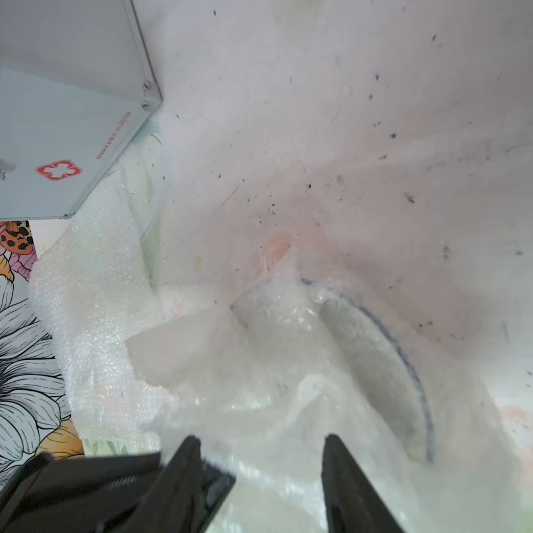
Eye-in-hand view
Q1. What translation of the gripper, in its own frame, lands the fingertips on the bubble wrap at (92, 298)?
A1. 9.2 inches to the left / 4.7 inches down / 11.3 inches forward

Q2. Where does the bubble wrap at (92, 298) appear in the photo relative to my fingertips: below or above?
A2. above

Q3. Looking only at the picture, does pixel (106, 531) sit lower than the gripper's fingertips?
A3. yes

